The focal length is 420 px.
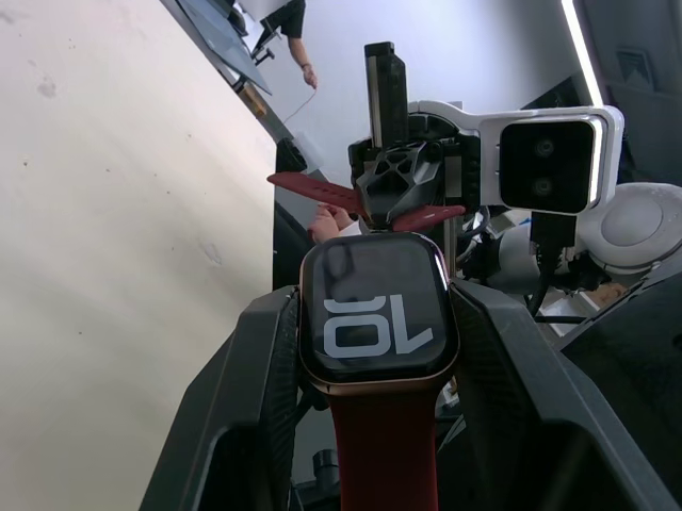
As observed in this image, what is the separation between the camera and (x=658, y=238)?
0.270 m

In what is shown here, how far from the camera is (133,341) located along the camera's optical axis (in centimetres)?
19.5

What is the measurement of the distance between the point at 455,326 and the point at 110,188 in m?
0.231

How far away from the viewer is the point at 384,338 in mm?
88

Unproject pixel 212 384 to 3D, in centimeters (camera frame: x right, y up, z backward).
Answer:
(-2.0, -2.0, -6.6)

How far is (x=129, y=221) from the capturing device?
243 millimetres

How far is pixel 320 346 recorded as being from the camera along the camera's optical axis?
0.088m

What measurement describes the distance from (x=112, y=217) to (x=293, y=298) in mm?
180

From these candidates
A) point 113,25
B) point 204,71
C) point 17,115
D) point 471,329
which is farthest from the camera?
point 204,71

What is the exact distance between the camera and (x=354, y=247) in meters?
0.106

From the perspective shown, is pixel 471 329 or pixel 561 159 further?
pixel 561 159

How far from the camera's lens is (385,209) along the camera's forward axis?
0.142 metres

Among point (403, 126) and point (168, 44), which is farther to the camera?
point (168, 44)

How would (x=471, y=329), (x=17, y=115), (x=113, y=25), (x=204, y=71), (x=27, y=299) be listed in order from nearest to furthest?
(x=471, y=329)
(x=27, y=299)
(x=17, y=115)
(x=113, y=25)
(x=204, y=71)

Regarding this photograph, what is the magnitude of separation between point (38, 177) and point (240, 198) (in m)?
0.197

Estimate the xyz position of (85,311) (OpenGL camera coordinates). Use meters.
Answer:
(-0.112, -0.024, -0.183)

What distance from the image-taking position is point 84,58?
303mm

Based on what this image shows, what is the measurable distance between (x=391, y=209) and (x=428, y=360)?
0.230ft

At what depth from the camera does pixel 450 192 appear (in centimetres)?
19.9

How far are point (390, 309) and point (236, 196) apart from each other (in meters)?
0.324

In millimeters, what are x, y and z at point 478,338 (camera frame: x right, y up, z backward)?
(26, -15, -77)

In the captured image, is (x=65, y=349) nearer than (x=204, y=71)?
Yes
